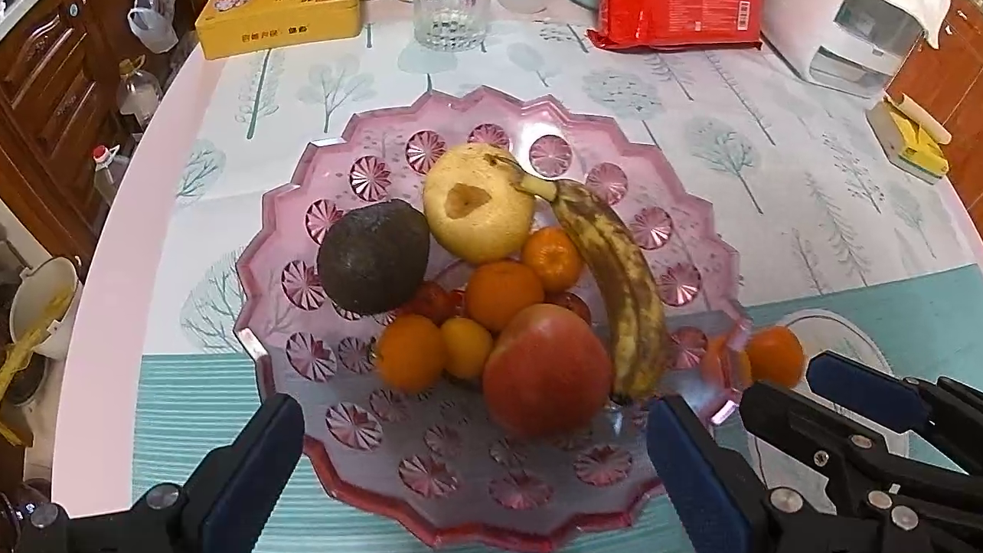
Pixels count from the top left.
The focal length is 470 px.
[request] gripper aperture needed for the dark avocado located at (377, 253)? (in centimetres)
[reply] 6.2 centimetres
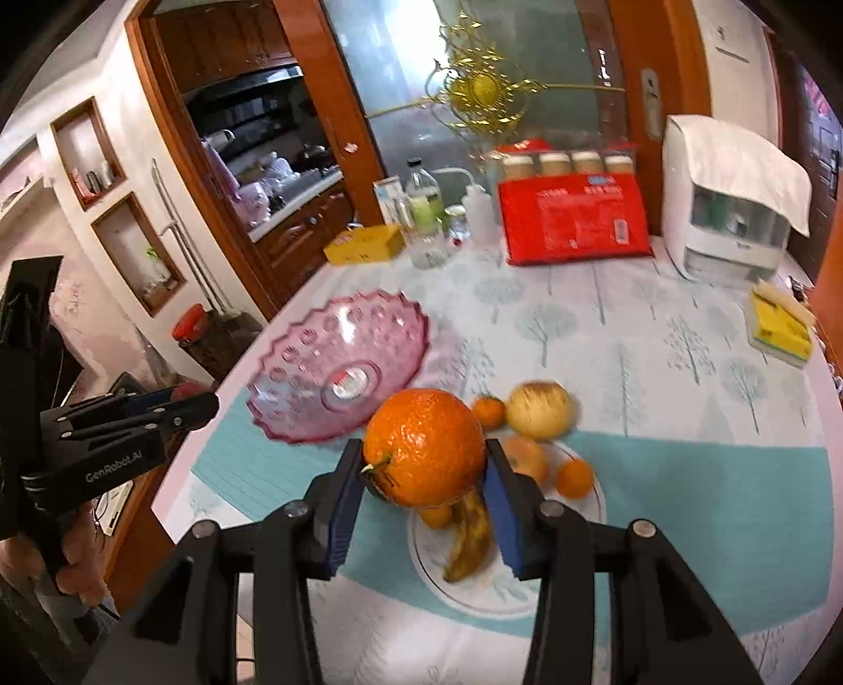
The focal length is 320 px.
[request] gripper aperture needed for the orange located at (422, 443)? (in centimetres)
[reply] 3.8 centimetres
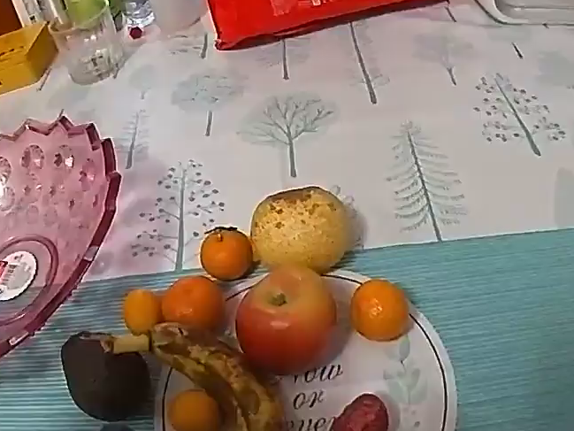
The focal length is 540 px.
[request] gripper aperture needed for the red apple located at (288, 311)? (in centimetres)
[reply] 6.0 centimetres
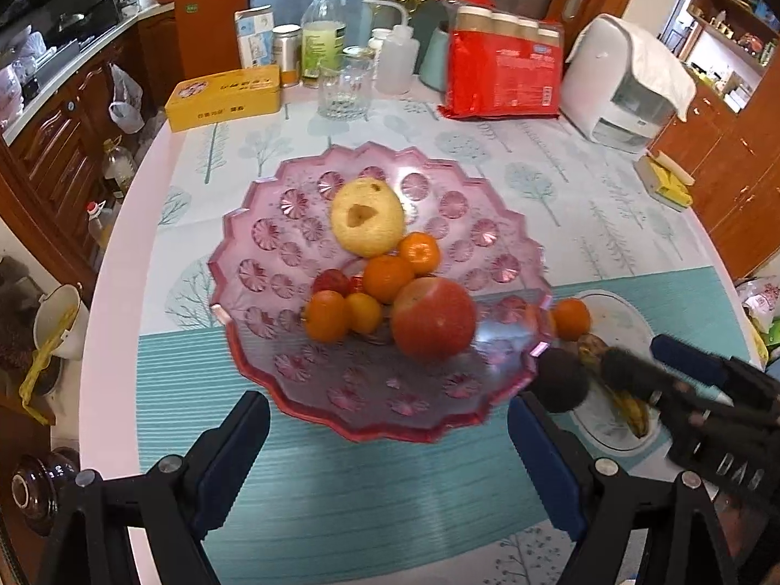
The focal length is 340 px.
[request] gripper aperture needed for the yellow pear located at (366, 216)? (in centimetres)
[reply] 6.3 centimetres
